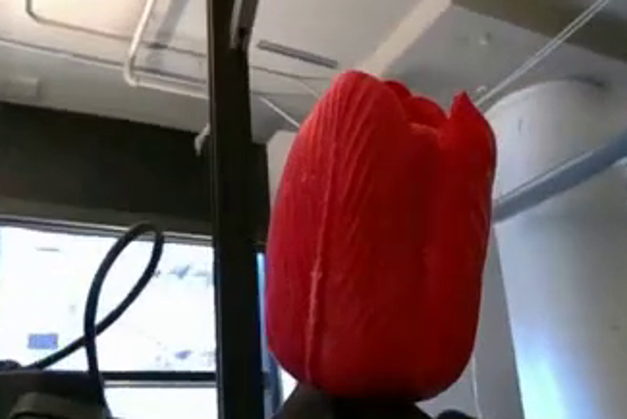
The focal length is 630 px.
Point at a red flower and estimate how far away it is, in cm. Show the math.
Pixel: (381, 217)
Endpoints: (358, 396), (398, 84)
Size in pixels = √((398 − 358)² + (396 − 84)²) = 315 px
Actual size ≈ 4.8 cm
Depth = focal length × actual size ÷ size in pixels = 630 × 4.8 ÷ 315 = 9.6 cm
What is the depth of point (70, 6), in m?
2.952
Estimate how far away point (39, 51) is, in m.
3.234
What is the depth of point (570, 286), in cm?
320.7
